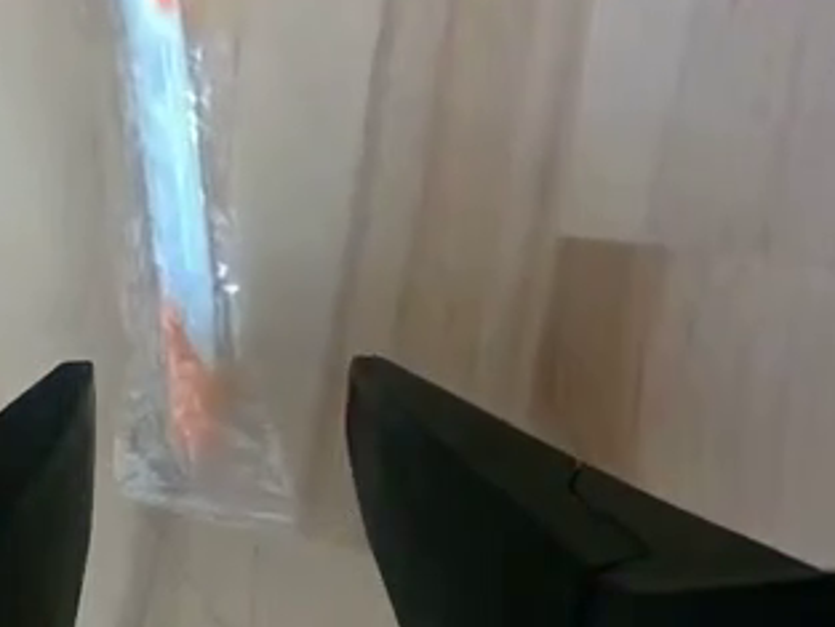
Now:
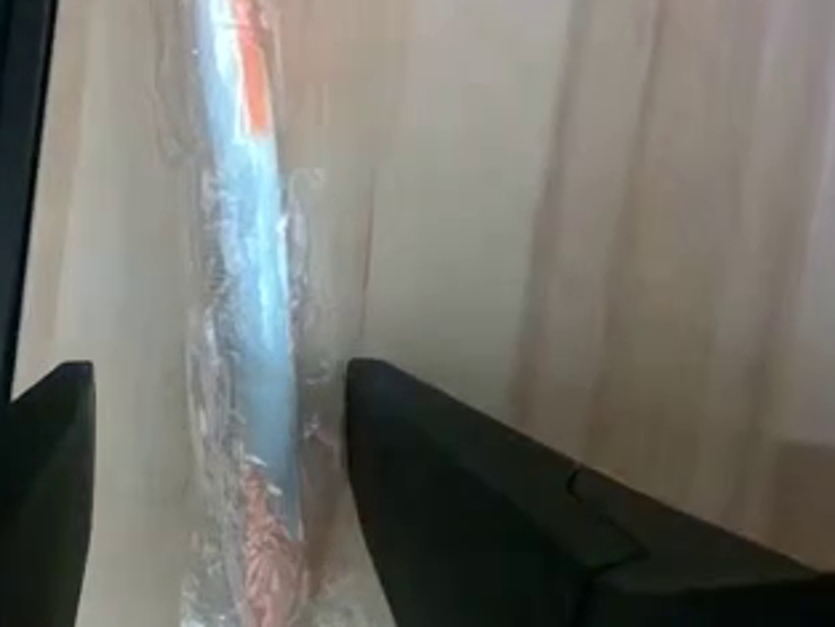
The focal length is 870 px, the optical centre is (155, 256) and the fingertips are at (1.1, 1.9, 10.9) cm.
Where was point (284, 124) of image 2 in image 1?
out of view
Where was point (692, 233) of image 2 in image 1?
[493, 71]
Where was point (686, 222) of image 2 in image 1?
[489, 62]
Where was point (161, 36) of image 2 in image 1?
out of view
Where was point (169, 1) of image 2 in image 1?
out of view
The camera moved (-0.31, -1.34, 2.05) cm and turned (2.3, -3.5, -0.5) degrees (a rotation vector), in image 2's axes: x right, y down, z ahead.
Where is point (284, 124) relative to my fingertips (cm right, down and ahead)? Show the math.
Same point in image 1: out of view, so can't triangulate
Estimated depth ≈ 10.9 cm
Right of the camera = (x − centre x) × depth ÷ focal length = (284 − 155) × 10.9 ÷ 870 = 1.6 cm
Down from the camera = (y − centre y) × depth ÷ focal length = (124 − 256) × 10.9 ÷ 870 = -1.7 cm
From the fingertips = (right, down, depth) − fingertips = (1.6, -1.7, 10.9) − (1.1, 1.9, 10.9) = (0.5, -3.6, 0.0) cm
Between the fingers? no
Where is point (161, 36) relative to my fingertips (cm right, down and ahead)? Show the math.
Same point in image 1: out of view, so can't triangulate
Estimated depth ≈ 11.7 cm
Right of the camera = (x − centre x) × depth ÷ focal length = (161 − 155) × 11.7 ÷ 870 = 0.1 cm
Down from the camera = (y − centre y) × depth ÷ focal length = (36 − 256) × 11.7 ÷ 870 = -3.0 cm
From the fingertips = (right, down, depth) − fingertips = (0.1, -3.0, 11.7) − (1.1, 1.9, 10.9) = (-1.0, -4.9, 0.8) cm
Between the fingers? no
